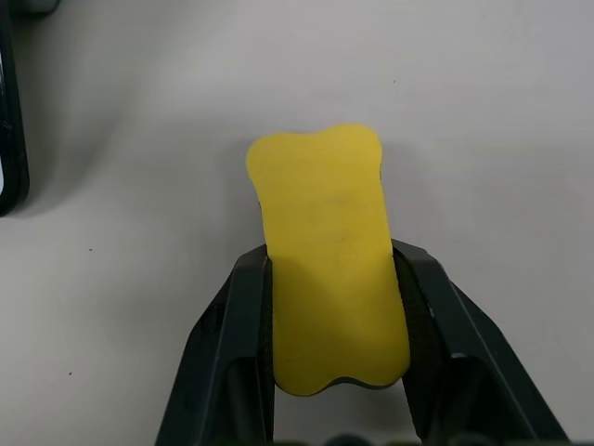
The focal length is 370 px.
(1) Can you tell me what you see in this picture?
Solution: A yellow block with wavy ends is held between my two black gripper fingers above a pale, plain surface, with part of a dark object at the left edge.
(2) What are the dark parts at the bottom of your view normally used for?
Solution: They are used for gripping objects so they can be picked up and moved.
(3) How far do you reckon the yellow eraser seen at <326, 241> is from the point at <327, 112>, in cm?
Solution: 5.2 centimetres
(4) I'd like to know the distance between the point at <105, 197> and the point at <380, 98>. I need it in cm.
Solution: 9.2 centimetres
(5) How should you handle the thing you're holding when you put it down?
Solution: Lower it until it rests on the surface, then open the fingers slowly so it doesn't tip or drop.
